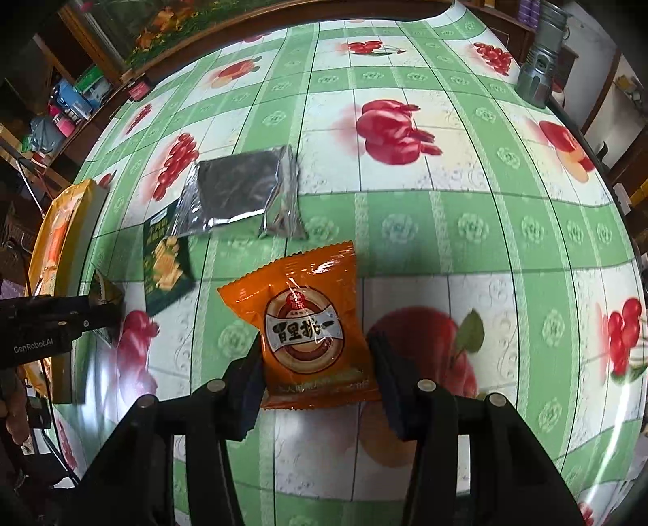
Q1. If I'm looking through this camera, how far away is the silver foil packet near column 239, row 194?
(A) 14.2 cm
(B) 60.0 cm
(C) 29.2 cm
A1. (A)

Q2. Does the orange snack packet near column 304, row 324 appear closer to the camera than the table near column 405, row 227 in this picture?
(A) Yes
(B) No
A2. (A)

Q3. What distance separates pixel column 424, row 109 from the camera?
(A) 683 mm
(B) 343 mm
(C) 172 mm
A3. (C)

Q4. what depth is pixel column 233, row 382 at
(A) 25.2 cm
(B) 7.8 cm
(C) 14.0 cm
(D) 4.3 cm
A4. (B)

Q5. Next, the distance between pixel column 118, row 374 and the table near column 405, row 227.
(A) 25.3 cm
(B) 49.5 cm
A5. (A)

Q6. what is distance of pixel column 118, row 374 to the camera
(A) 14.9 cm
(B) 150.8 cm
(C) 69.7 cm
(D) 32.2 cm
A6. (A)

